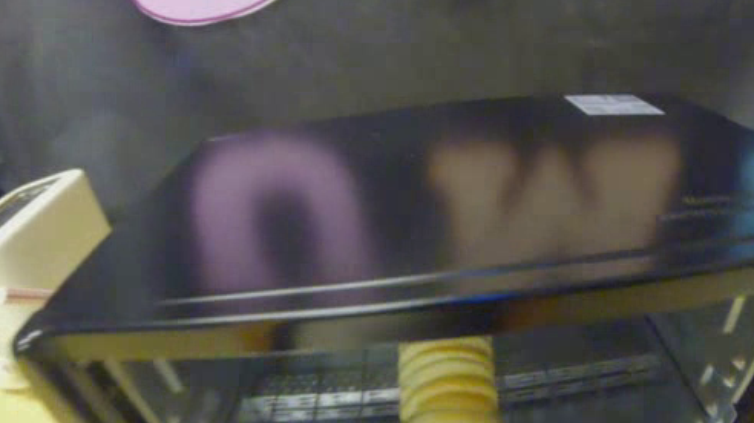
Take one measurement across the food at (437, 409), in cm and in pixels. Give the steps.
Real size ≈ 4.1 cm
Edge pixels: (401, 412), (499, 404)
Apparent size = √((499 - 401)² + (412 - 404)²) = 98 px
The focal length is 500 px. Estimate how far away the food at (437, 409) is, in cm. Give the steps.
Distance = focal length · real size / apparent size = 500 · 4.1 / 98 = 20.9 cm
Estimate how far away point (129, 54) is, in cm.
52.2
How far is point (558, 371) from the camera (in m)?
0.29
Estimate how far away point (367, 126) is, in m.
0.25
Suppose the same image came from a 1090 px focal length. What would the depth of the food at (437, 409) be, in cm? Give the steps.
Distance = focal length · real size / apparent size = 1090 · 4.1 / 98 = 45.6 cm
